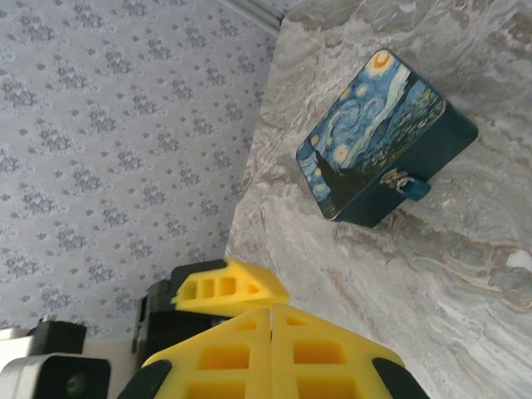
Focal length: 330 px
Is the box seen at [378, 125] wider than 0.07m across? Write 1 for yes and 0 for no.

1

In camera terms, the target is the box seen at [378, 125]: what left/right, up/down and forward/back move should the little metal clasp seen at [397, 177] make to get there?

Left 0.019m, up 0.056m, forward 0.003m.

